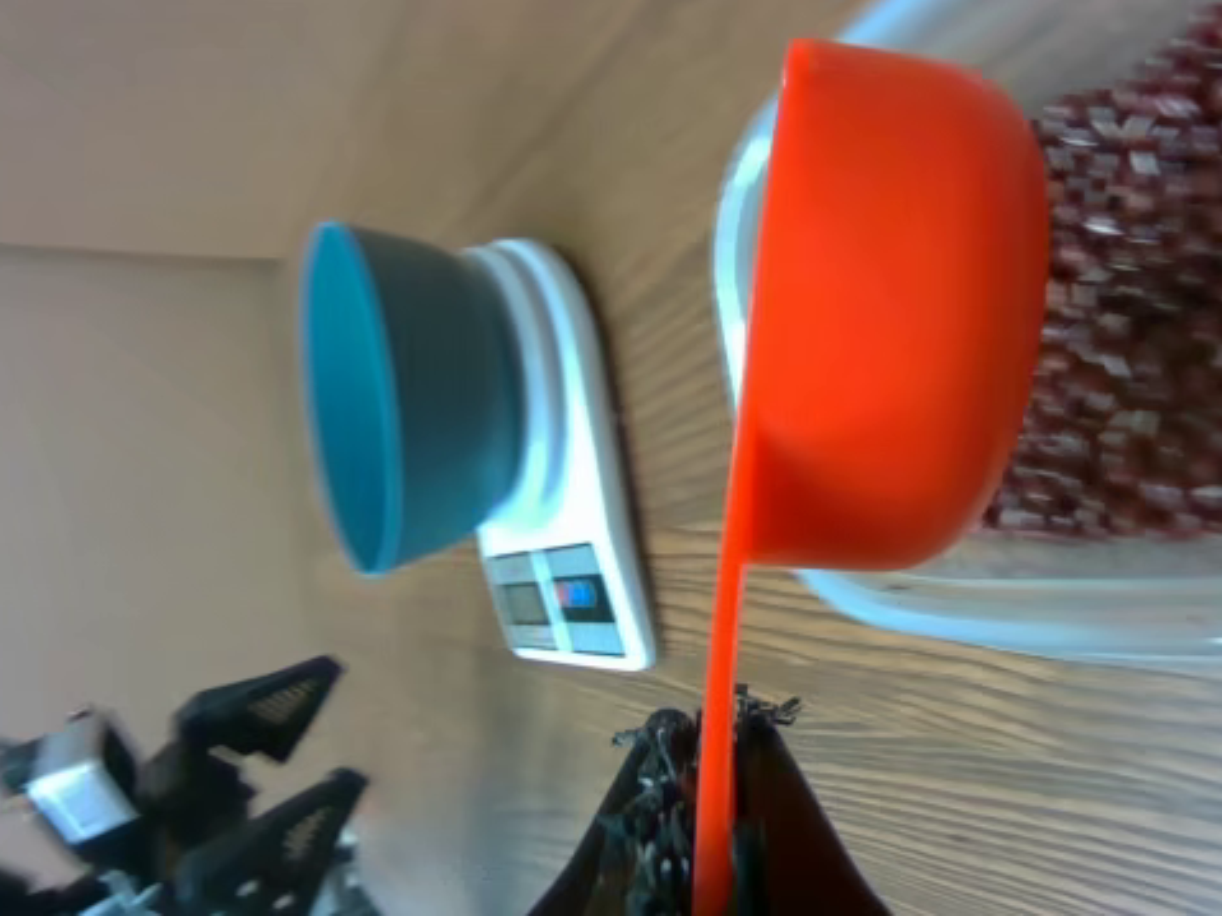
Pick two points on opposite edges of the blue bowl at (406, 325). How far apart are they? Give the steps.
Real size ≈ 13.6 cm
Edges: (398, 238), (433, 550)
Apparent size = √((433 − 398)² + (550 − 238)²) = 314 px
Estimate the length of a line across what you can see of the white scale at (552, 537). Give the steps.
Real size ≈ 21.3 cm
Edges: (505, 239), (578, 664)
Apparent size = √((578 − 505)² + (664 − 239)²) = 431 px
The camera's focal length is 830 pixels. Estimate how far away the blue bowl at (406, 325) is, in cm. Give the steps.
Depth = focal length × real size / apparent size = 830 × 13.6 / 314 = 35.9 cm
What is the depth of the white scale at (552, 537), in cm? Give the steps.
Depth = focal length × real size / apparent size = 830 × 21.3 / 431 = 41.0 cm
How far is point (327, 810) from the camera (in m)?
0.41
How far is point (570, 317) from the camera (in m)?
0.37
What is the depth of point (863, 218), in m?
0.09
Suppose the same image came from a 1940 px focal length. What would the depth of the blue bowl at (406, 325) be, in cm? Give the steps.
Depth = focal length × real size / apparent size = 1940 × 13.6 / 314 = 84.0 cm
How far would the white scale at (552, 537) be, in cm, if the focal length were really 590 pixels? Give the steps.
Depth = focal length × real size / apparent size = 590 × 21.3 / 431 = 29.2 cm
